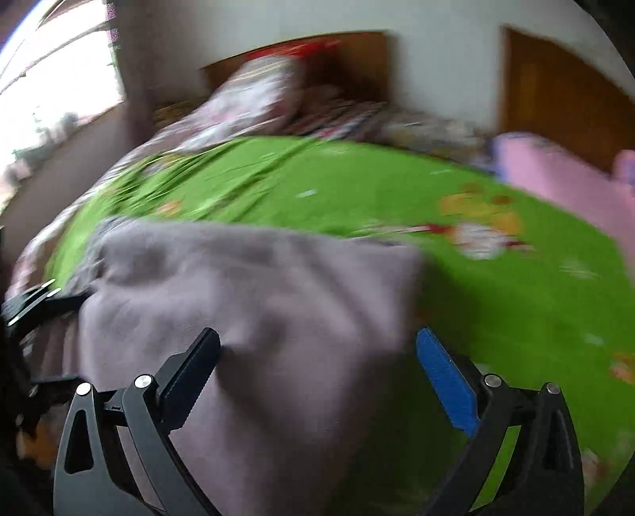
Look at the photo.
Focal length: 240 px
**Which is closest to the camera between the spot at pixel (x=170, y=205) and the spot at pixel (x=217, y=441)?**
the spot at pixel (x=217, y=441)

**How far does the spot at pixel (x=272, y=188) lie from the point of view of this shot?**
about 31.4cm

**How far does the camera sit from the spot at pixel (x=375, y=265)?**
about 15.9cm

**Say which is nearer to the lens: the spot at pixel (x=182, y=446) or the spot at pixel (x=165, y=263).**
the spot at pixel (x=182, y=446)

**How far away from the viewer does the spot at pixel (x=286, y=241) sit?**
about 17.5cm

